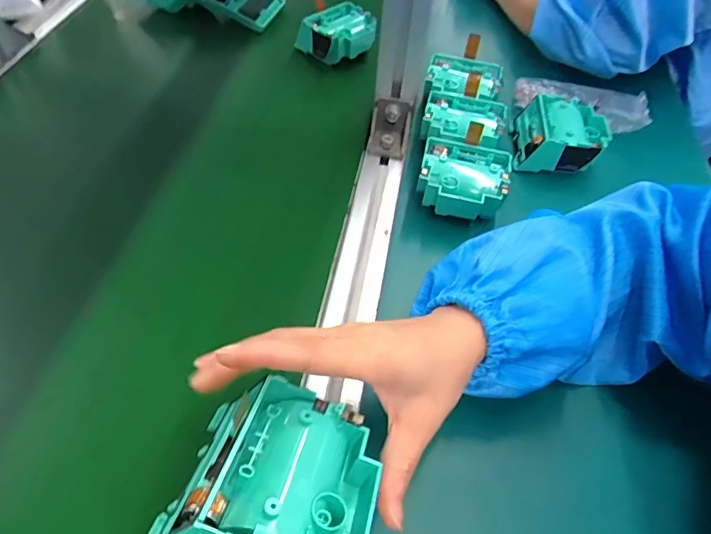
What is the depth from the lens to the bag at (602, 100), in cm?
52.0
